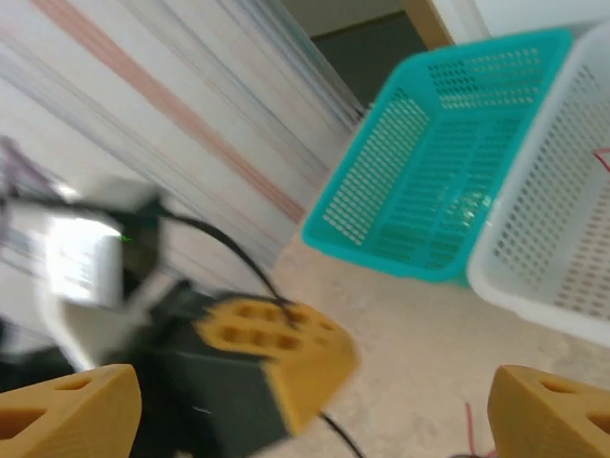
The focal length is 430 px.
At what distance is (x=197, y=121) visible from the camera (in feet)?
2.397

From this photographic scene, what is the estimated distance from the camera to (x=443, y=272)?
0.420 meters

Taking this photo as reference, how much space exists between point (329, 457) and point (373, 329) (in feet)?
0.541

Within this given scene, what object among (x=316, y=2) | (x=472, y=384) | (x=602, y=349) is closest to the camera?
(x=602, y=349)

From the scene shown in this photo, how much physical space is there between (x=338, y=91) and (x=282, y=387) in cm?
79.0

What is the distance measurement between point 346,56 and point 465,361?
285.2 cm

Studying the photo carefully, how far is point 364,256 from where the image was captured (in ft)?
1.648

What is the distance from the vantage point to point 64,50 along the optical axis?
1.968 feet

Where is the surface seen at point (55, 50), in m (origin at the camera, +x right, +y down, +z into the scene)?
(-0.348, -0.249, 0.594)

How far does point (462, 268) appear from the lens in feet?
1.350

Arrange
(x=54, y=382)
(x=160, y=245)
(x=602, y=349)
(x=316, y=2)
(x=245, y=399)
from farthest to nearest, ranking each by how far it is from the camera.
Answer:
(x=316, y=2) > (x=602, y=349) > (x=160, y=245) > (x=245, y=399) > (x=54, y=382)

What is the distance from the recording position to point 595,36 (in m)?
0.457

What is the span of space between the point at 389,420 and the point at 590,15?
57.3cm

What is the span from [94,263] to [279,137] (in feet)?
2.314

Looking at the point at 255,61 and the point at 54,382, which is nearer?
the point at 54,382

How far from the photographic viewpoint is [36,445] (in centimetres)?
6.3

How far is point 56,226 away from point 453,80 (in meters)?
0.626

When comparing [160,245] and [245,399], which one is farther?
[160,245]

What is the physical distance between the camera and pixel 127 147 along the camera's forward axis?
0.671 meters

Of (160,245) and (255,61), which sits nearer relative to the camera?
(160,245)

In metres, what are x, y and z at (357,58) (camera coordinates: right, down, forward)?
(0.355, -1.138, 2.842)

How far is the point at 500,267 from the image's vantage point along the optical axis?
41.1 centimetres

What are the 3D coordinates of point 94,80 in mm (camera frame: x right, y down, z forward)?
(-311, -219, 629)
